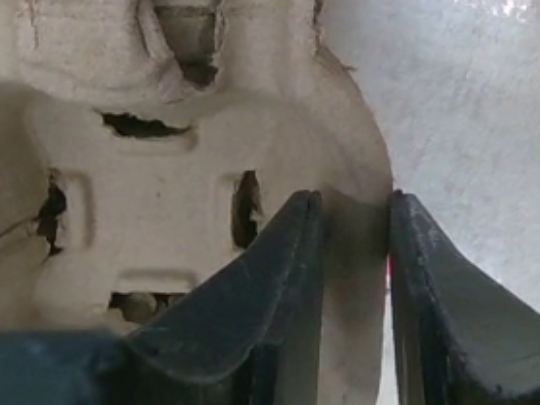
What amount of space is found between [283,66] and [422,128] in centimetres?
9.7

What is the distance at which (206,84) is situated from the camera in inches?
5.46

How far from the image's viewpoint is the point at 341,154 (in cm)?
14.1

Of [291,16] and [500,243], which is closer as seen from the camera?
[291,16]

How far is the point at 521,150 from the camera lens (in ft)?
0.734

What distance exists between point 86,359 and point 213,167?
0.490ft

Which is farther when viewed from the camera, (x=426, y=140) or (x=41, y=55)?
(x=426, y=140)

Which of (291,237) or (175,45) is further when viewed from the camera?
(175,45)

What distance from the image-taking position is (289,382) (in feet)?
0.248

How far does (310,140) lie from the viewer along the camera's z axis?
0.497 feet

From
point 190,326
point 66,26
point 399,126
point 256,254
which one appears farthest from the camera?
point 399,126

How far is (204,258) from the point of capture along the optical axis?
19.2 centimetres

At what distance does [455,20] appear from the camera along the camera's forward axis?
8.31 inches

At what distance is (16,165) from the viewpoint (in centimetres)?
17.5

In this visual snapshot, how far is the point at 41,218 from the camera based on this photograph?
0.186m

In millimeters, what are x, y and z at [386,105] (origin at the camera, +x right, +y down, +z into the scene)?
(34, -28, 221)

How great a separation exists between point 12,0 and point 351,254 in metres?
0.076

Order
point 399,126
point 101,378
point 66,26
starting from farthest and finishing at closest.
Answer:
point 399,126, point 66,26, point 101,378

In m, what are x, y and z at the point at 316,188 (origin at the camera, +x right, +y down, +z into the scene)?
(0.010, -0.003, 0.154)

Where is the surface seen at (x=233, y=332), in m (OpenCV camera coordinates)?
(-0.004, 0.013, 0.082)

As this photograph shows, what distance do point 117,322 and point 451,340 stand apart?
0.130 m
